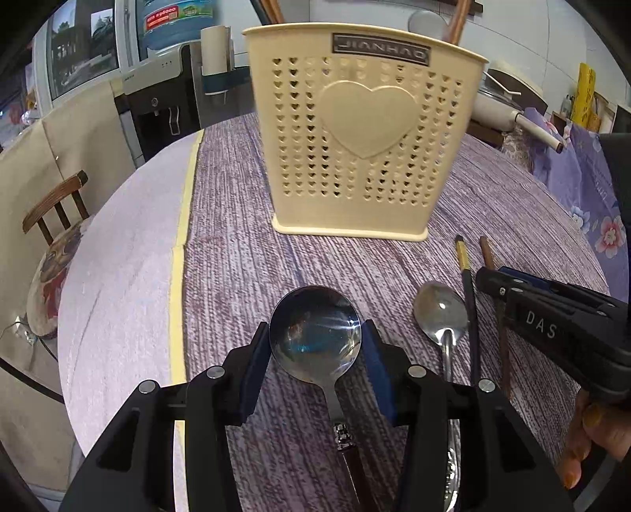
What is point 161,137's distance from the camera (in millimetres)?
655

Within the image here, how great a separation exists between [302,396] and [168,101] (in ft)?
2.75

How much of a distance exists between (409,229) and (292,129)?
11.9 cm

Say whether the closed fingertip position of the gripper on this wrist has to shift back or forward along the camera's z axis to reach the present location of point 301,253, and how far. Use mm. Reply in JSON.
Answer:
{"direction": "forward", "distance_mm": 49}

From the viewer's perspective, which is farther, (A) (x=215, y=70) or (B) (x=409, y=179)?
(A) (x=215, y=70)

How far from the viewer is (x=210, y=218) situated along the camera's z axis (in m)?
0.21

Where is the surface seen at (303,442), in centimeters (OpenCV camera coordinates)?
(-0.6, 8.9, 9.8)

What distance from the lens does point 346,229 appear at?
191 millimetres

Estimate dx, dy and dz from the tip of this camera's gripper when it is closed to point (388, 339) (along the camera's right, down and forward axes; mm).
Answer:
(43, 10, 4)

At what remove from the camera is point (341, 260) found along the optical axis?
17.5 centimetres

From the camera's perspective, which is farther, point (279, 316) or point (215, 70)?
point (215, 70)

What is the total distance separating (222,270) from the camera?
0.556 ft

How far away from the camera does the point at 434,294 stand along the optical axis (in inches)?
5.88

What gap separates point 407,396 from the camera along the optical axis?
0.07 meters

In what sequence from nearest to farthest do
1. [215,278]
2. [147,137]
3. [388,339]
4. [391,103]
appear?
[391,103] < [388,339] < [215,278] < [147,137]

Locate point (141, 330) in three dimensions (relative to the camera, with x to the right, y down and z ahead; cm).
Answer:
(-12.3, 4.6, 13.3)

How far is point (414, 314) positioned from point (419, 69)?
145 mm

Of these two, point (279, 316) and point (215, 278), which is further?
point (215, 278)

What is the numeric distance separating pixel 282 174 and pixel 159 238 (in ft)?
0.44

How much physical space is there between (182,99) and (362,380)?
0.81 meters

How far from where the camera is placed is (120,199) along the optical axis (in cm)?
24.7

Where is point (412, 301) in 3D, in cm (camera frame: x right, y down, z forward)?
(6.5, 2.5, 15.3)

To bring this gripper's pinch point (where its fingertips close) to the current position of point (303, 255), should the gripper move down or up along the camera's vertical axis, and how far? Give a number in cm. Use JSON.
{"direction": "up", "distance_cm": 4.1}

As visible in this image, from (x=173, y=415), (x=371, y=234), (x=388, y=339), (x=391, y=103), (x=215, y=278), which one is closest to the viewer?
(x=173, y=415)

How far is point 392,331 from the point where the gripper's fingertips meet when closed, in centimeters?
4.7

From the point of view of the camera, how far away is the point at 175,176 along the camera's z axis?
269 millimetres

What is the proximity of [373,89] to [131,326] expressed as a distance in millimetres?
218
